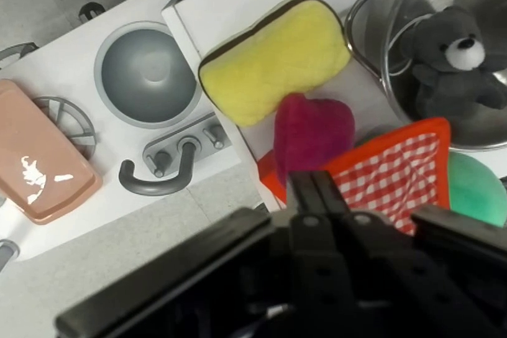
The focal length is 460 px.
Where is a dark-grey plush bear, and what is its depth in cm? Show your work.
Pixel: (457, 66)
Edges: (443, 10), (470, 110)
Span in pixels = √((470 - 443)² + (110 - 10)²) = 104 px
Physical span ≈ 6.2 cm
Depth = focal length · physical span / span in pixels = 460 · 6.2 / 104 = 27.4 cm
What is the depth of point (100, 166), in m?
0.762
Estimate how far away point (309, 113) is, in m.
0.255
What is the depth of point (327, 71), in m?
0.253
